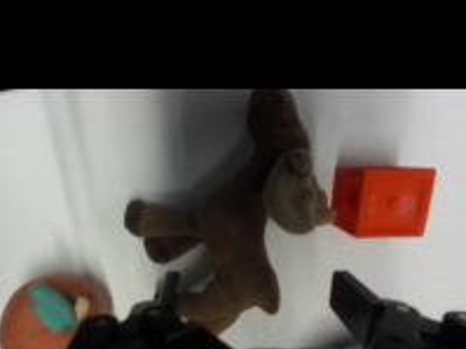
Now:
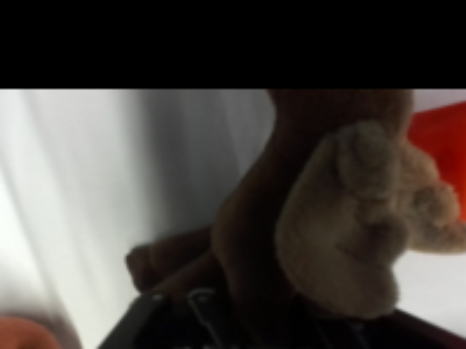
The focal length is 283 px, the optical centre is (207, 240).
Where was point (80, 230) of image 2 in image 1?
[122, 221]
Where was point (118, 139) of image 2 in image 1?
[154, 163]
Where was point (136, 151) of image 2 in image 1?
[166, 172]
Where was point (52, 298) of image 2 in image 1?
[96, 266]
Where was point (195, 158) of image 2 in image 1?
[204, 180]
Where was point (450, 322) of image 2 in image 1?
hidden
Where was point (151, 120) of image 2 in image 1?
[177, 153]
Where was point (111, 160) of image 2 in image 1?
[148, 176]
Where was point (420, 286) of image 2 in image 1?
hidden
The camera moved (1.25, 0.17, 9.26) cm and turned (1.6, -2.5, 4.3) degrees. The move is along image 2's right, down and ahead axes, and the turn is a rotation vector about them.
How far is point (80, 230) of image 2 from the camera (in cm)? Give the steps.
Match in image 1: (122, 221)
Lens distortion: small
Without the rotation = (122, 221) rotated by (-1.6, 2.5, -4.3) degrees = (135, 235)
Parallax in x = 135 - 80 = 55 px
Pixels from centre = 135 - 207 = -72 px
Depth = (focal length × move right - pixels from centre × move ahead) / parallax = (283 × 1.25 - (-72) × 9.26) / 55 = (353.75 - (-666.72)) / 55 = 1020.47 / 55 = 18.6 cm
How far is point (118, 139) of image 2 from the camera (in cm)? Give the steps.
Match in image 1: (154, 163)
Lens distortion: small
Without the rotation = (154, 163) rotated by (-1.6, 2.5, -4.3) degrees = (162, 176)
Parallax in x = 162 - 118 = 44 px
Pixels from centre = 162 - 207 = -45 px
Depth = (focal length × move right - pixels from centre × move ahead) / parallax = (283 × 1.25 - (-45) × 9.26) / 44 = (353.75 - (-416.7)) / 44 = 770.45 / 44 = 17.5 cm
